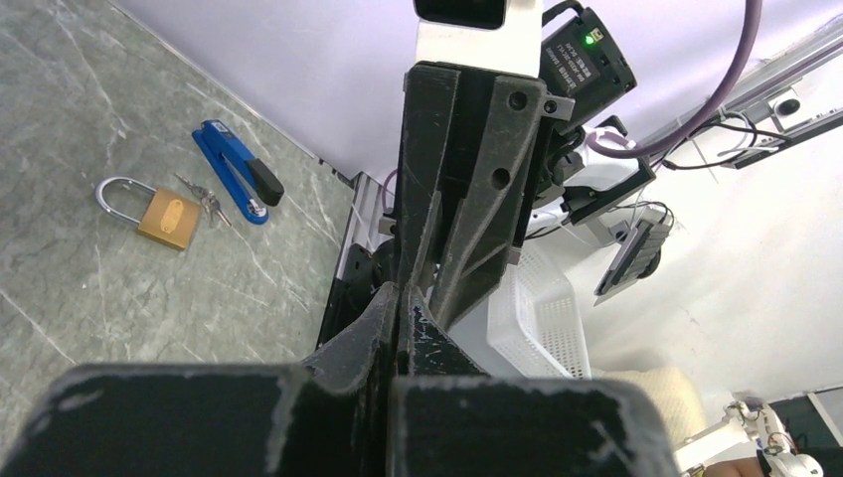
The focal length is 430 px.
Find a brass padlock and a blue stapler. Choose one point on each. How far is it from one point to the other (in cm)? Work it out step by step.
Brass padlock: at (168, 223), depth ~ 47.4 cm
Blue stapler: at (230, 156), depth ~ 56.6 cm
Gap in the image plane ~ 9.6 cm
Depth gap = 56.6 - 47.4 = 9.2 cm
Straight-line distance = sqrt(gap in the image plane**2 + depth gap**2) = sqrt(9.6**2 + 9.2**2) = 13.3 cm
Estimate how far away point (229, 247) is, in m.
0.535
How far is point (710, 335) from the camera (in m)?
1.626
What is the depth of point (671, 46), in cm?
64.5
